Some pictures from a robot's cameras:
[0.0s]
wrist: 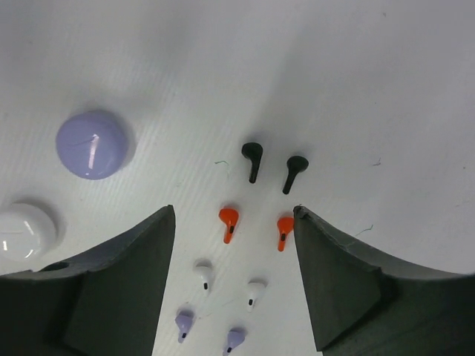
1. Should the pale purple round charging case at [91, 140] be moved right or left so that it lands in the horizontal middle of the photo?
Right
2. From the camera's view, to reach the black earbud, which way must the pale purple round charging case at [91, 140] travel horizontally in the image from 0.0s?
Right
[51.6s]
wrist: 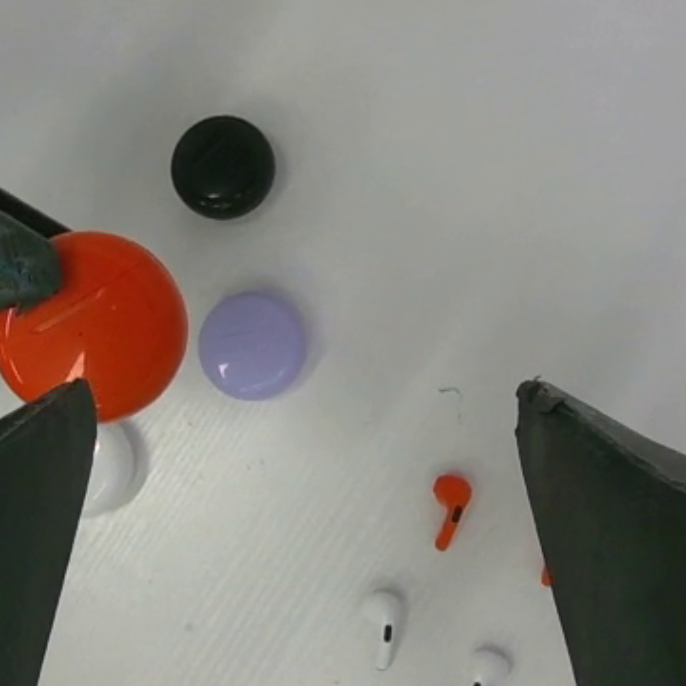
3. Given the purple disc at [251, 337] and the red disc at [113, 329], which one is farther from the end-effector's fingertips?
The purple disc
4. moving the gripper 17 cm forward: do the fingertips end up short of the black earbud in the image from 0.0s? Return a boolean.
False
